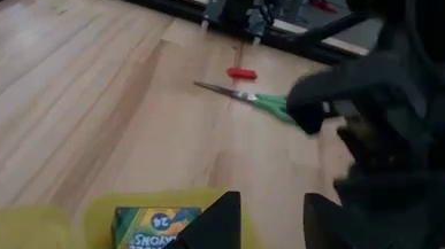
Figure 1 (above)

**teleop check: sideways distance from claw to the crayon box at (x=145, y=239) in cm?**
8.5 left

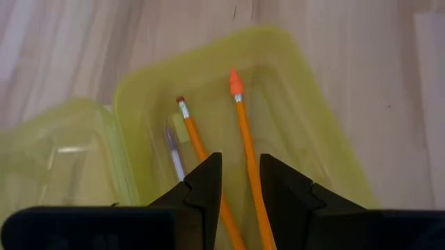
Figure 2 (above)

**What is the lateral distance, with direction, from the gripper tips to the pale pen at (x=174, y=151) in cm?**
5.0 left

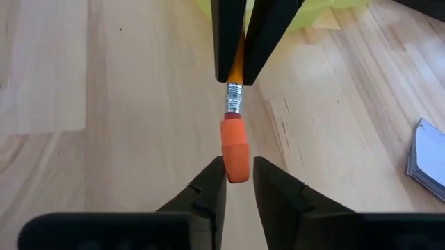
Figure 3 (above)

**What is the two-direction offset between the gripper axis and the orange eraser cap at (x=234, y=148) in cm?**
0.5 left, 1.5 up

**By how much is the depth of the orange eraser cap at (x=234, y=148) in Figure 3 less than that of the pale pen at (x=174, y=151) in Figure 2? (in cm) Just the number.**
8.9

